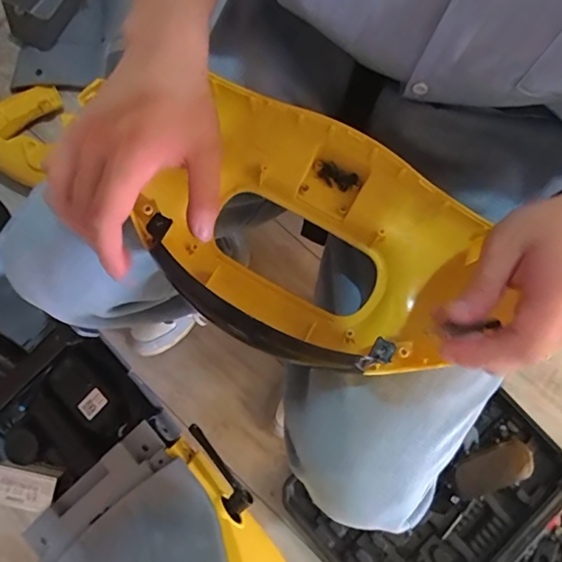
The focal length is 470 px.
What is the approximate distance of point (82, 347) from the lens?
1.978ft

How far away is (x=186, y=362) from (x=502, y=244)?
0.67 m

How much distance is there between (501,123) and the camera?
0.40m

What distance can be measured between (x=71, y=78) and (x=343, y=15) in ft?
2.62

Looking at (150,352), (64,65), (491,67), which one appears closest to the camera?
(491,67)

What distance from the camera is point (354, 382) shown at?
0.35 meters

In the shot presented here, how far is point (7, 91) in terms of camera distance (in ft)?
3.19

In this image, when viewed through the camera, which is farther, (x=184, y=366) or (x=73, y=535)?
(x=184, y=366)

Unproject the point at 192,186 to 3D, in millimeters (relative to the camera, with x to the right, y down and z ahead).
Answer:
(-59, -63, 310)

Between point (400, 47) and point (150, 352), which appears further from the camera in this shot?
point (150, 352)

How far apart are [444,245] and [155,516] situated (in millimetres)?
439

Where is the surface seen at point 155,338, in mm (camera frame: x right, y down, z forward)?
(-222, 103, 827)

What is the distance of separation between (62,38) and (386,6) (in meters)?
0.89

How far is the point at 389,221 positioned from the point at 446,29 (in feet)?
0.46

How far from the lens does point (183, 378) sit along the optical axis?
0.85 metres

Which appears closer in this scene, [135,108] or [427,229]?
[135,108]

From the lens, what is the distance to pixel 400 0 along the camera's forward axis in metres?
0.33

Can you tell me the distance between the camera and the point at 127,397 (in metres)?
0.61

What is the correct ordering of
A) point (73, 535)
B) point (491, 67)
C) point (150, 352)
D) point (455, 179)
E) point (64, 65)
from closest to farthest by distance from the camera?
point (491, 67)
point (455, 179)
point (73, 535)
point (150, 352)
point (64, 65)

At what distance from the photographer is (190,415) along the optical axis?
0.84 metres

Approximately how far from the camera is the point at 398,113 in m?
0.40

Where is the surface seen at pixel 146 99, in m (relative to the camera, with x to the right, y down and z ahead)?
(-0.082, -0.111, 0.283)

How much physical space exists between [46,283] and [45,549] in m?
0.41
